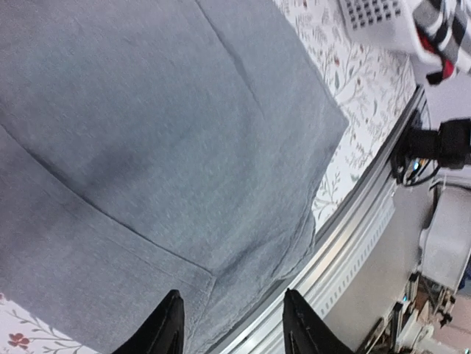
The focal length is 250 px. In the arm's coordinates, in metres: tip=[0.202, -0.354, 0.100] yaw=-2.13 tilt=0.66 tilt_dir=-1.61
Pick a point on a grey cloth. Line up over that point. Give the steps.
Grey cloth: pixel (174, 128)
Spot straight below the gripper: (159, 229)
Offset right in the picture ≈ 0.015 m
Offset up in the picture ≈ 0.072 m
Picture right, in the arm's axes = (cos(yaw), sin(yaw)) = (cos(-2.13), sin(-2.13)) = (-0.531, -0.848)
Picture up, in the arm's axes = (-sin(yaw), cos(yaw)) = (0.848, -0.531)
Move = offset right × picture right + offset up × picture up = 0.015 × (-0.531, -0.848) + 0.072 × (0.848, -0.531) = (0.053, -0.051) m
New position = tip + move = (0.202, -0.354) + (0.053, -0.051) = (0.255, -0.405) m
Distance to move = √(0.053² + (-0.051)²) = 0.074 m
Lined up before the move (within 0.02 m)? 0.074 ≥ 0.02, so no
